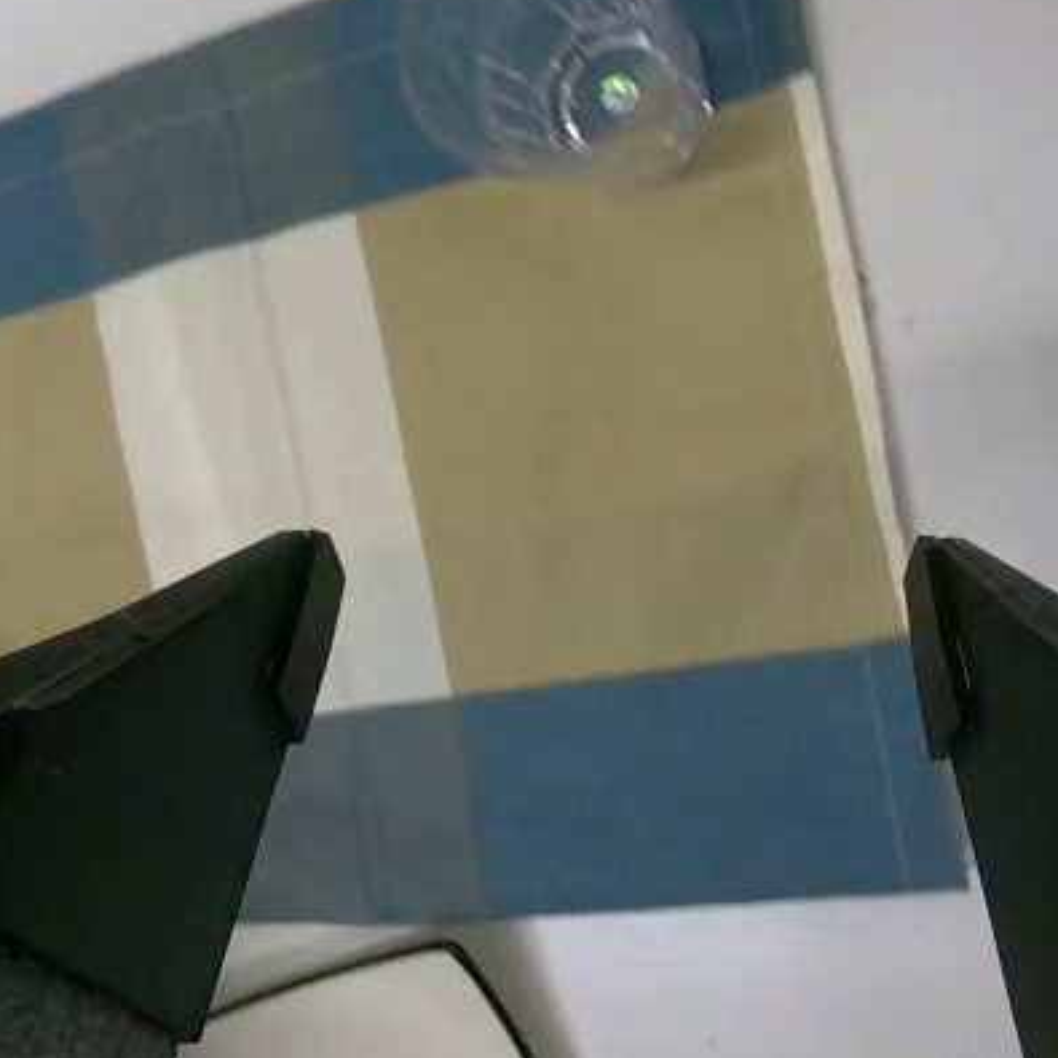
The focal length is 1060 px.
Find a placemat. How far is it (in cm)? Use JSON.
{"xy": [196, 309], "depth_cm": 44.0}
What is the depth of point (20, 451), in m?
0.474
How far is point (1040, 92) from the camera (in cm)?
34.3
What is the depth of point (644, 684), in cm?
39.0
